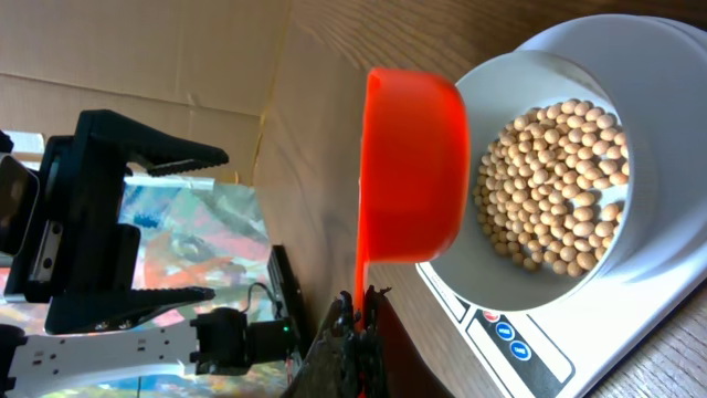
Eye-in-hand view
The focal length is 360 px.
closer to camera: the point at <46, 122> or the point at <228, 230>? the point at <46, 122>
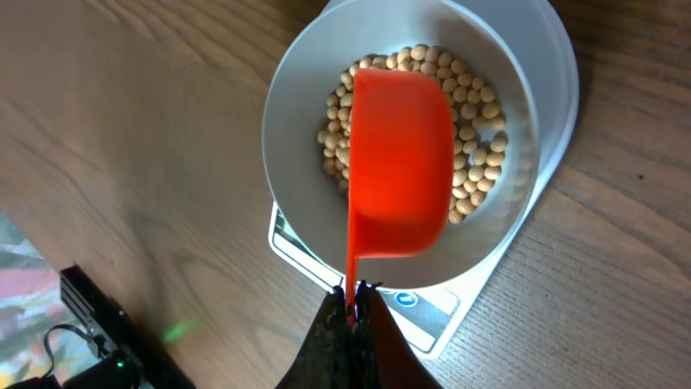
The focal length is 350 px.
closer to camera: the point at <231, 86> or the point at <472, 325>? the point at <472, 325>
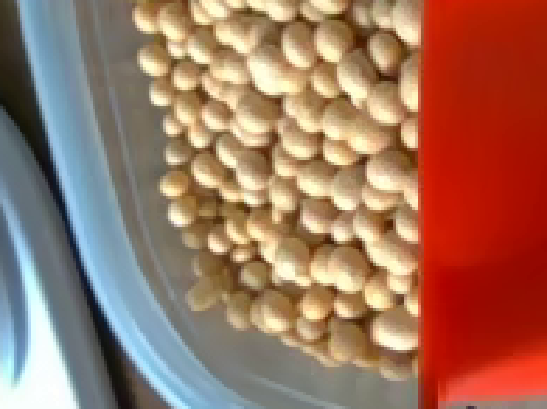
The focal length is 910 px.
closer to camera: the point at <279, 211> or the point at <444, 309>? the point at <444, 309>
